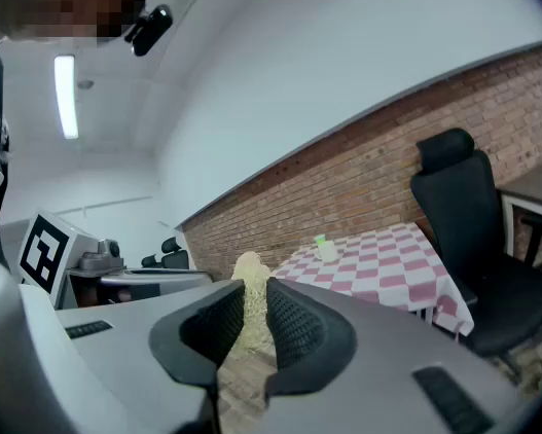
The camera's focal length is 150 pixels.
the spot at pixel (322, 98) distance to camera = 0.799 m.
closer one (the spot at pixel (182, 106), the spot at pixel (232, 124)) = The spot at pixel (232, 124).
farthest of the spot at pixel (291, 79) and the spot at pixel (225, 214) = The spot at pixel (225, 214).
